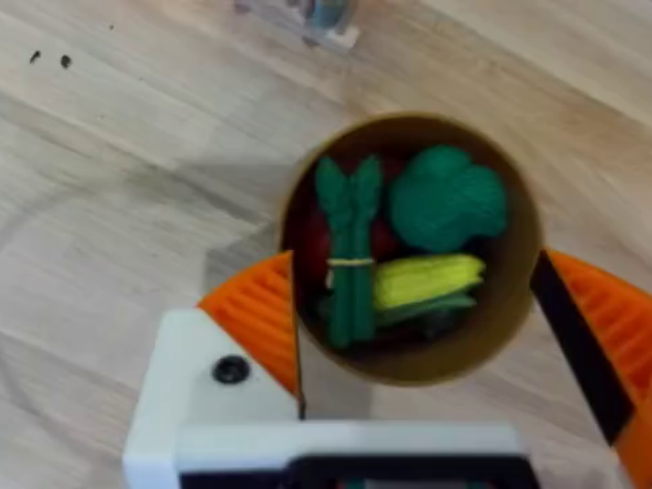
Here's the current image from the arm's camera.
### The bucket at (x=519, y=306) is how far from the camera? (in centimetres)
26 cm

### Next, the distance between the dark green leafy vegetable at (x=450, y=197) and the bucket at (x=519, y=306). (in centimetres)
7 cm

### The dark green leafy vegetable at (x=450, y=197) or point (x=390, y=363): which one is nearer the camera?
the dark green leafy vegetable at (x=450, y=197)

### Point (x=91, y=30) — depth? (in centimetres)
31 cm

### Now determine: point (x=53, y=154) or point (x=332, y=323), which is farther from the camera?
point (x=53, y=154)

